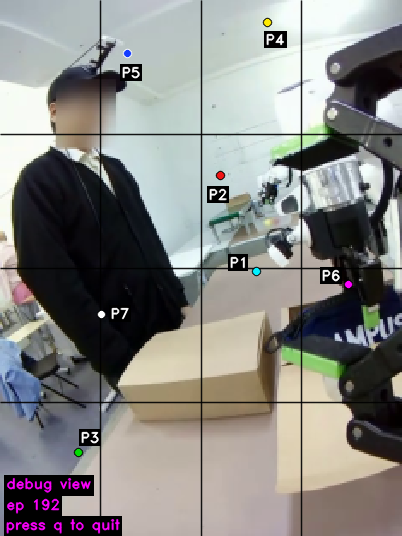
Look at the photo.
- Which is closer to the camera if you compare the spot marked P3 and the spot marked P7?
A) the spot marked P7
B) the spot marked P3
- A) the spot marked P7
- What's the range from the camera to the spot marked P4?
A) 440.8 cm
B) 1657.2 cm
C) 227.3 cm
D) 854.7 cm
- C) 227.3 cm
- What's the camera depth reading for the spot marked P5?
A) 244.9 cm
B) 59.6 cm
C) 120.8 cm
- A) 244.9 cm
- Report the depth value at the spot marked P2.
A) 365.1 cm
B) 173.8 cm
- A) 365.1 cm
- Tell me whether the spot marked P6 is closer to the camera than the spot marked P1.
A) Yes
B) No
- A) Yes
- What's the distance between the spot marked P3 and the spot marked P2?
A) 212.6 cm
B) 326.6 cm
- B) 326.6 cm
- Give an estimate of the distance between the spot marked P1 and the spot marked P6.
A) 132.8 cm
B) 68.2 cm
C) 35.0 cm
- B) 68.2 cm
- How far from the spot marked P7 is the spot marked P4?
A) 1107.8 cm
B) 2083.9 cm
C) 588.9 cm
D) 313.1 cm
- D) 313.1 cm
